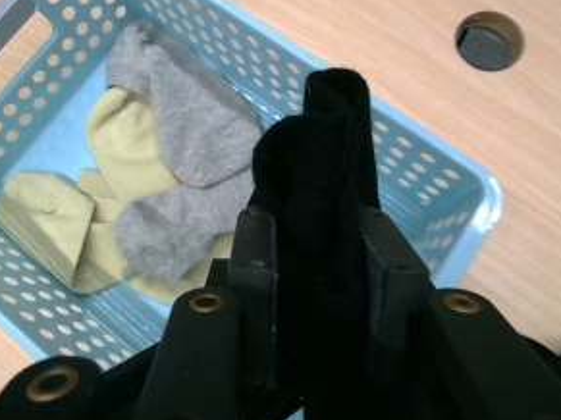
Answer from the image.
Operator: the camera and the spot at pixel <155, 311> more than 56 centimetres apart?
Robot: No.
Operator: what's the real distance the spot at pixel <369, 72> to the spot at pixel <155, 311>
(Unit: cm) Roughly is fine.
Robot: About 23 centimetres.
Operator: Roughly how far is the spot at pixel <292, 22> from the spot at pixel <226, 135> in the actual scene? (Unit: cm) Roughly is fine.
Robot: About 11 centimetres.
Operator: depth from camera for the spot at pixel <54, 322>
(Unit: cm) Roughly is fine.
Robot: About 23 centimetres.
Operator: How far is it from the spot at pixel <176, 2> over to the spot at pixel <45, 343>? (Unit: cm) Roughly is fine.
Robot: About 21 centimetres.
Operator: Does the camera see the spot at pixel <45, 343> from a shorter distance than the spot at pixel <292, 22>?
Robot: Yes.
